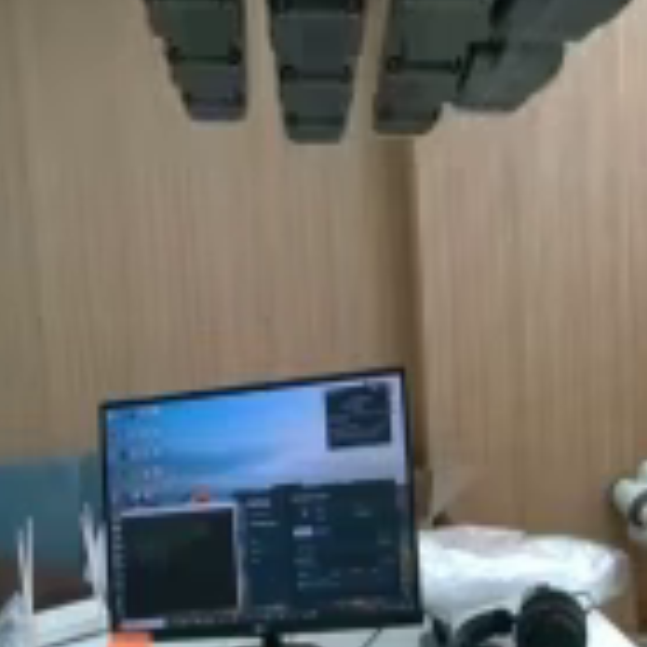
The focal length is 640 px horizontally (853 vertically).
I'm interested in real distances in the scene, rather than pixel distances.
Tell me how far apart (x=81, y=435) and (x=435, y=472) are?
5.207 ft

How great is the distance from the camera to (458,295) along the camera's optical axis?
8.676 feet

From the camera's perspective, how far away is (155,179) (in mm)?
2845

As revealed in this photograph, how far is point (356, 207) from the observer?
114.65 inches

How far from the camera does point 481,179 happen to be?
2.66 metres

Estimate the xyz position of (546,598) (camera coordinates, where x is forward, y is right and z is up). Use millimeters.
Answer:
(1077, 374, -349)

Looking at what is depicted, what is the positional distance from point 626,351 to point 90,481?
2274 mm

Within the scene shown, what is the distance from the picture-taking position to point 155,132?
284.6cm

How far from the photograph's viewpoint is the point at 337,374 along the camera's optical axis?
1116 millimetres

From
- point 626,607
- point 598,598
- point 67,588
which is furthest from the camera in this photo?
point 626,607

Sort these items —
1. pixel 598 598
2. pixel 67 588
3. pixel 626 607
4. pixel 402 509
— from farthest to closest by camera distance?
pixel 626 607 > pixel 67 588 > pixel 598 598 > pixel 402 509

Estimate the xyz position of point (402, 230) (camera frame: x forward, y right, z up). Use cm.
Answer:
(292.3, 34.8, 30.9)

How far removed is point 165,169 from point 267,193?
0.46 meters

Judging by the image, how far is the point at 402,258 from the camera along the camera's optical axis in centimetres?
292.7

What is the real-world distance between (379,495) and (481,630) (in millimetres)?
268

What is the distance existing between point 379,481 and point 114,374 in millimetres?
2028

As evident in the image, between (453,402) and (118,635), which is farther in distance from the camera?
(453,402)

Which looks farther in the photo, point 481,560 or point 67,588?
point 67,588

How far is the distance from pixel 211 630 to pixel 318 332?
1869 millimetres

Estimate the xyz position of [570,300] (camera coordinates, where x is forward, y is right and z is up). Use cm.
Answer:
(272.4, 101.1, 6.7)

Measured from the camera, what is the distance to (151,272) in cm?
284.2

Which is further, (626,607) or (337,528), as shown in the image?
(626,607)

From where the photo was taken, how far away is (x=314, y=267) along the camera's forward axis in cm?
290.1
